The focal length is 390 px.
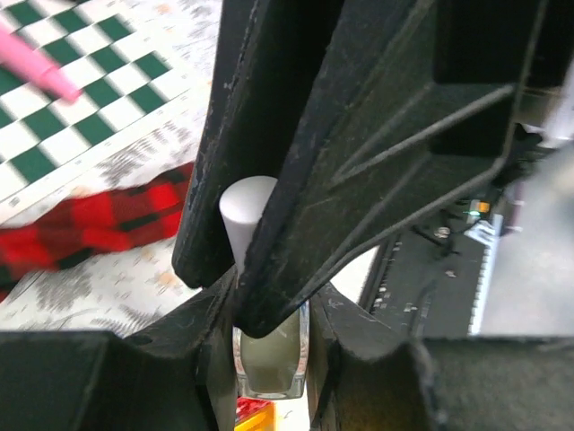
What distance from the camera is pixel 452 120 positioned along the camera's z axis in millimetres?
86

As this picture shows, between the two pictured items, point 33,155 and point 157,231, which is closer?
point 157,231

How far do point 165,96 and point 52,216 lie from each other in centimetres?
20.7

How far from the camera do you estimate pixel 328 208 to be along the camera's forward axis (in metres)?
0.08

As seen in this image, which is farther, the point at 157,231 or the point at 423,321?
the point at 423,321

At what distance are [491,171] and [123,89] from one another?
1.531 ft

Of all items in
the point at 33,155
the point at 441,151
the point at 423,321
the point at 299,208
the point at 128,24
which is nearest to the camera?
the point at 299,208

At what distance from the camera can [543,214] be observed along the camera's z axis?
1.875 ft

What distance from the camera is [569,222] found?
0.58 metres

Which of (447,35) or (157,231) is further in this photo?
(157,231)

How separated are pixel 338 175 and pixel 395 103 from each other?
0.066 ft

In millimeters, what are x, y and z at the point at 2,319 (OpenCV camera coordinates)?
(-257, 94, 338)

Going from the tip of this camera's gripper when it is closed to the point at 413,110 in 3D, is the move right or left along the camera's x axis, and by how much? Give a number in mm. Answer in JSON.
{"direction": "right", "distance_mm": 33}

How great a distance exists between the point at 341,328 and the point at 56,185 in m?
0.41

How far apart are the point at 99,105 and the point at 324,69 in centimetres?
45.6

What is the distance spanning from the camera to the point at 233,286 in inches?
4.52

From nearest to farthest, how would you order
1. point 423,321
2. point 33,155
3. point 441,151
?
point 441,151, point 33,155, point 423,321

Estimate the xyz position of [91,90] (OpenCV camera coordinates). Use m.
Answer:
(-0.234, -0.149, 0.453)

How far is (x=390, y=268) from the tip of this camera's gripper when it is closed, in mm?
345

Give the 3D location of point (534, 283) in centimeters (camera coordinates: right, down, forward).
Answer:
(33.1, 9.1, 51.8)

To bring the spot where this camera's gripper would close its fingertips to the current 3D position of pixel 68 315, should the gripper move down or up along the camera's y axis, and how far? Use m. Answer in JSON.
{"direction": "down", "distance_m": 0.074}

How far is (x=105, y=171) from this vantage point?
0.42 m

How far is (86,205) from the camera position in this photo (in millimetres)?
351

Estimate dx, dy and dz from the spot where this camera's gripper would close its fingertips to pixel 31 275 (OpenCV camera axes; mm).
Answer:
(-238, 37, 209)

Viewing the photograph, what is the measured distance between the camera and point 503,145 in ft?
0.32

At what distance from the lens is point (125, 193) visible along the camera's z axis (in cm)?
36.6

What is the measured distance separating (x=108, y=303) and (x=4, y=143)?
209mm
